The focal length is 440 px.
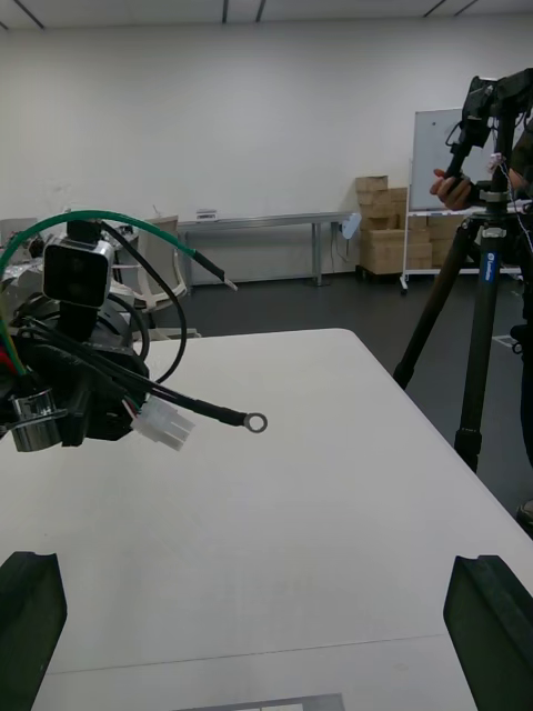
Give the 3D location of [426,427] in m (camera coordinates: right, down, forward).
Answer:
(0.265, 0.112, 0.694)

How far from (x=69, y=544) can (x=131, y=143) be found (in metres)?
4.945

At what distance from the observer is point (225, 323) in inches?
146.18

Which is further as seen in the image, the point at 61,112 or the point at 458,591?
the point at 61,112

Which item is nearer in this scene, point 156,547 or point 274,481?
point 156,547

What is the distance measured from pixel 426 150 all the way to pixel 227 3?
2300 millimetres

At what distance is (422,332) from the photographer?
116.5 centimetres

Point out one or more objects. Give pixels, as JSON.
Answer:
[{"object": "ring terminal", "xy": [255, 421]}, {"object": "small white connector", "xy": [166, 423]}]

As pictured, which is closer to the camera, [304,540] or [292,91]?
[304,540]

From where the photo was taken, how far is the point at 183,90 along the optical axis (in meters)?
4.467

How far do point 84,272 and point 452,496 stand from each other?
48.8 centimetres

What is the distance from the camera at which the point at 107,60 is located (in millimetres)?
4388

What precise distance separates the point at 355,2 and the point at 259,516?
5.094 meters

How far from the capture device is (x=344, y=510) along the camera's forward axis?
0.522 metres

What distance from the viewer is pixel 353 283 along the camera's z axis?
491.6 centimetres

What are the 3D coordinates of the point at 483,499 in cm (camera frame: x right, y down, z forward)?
(27.1, 17.3, 52.6)

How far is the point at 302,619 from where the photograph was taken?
389 mm

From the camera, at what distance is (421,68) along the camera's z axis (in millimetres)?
4457
